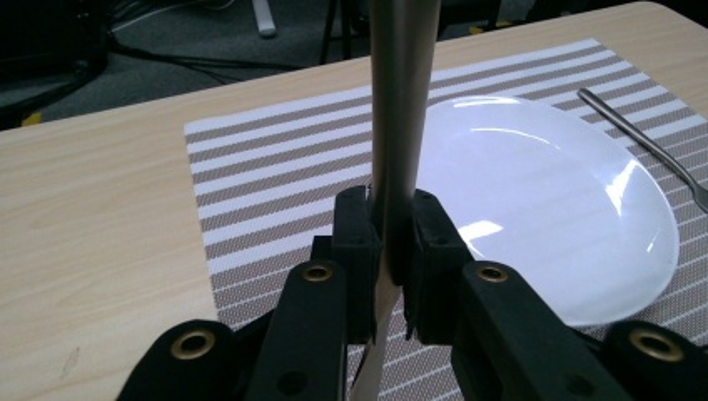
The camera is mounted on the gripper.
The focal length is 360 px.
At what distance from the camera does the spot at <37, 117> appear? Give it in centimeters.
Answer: Maybe 123.3 cm.
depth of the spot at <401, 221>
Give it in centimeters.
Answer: Estimated at 8.7 cm.
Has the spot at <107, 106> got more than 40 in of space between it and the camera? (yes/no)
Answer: Yes.
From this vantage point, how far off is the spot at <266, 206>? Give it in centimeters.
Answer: Roughly 26.6 cm from the viewpoint.
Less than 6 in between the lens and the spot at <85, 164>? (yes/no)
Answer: No.
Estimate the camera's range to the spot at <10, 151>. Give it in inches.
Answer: Maybe 11.5 in.
